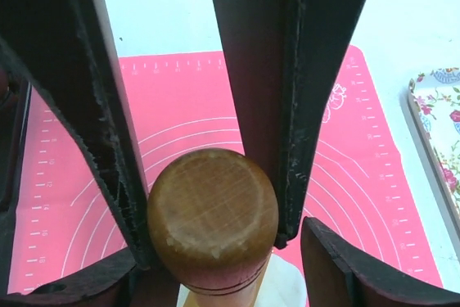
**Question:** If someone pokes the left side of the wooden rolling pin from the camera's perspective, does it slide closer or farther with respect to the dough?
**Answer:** Closer

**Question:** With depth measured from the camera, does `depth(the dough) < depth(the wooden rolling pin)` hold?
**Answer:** No

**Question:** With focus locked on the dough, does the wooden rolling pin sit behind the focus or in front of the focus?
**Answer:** In front of the focus

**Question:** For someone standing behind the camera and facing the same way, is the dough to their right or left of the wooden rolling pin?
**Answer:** Right

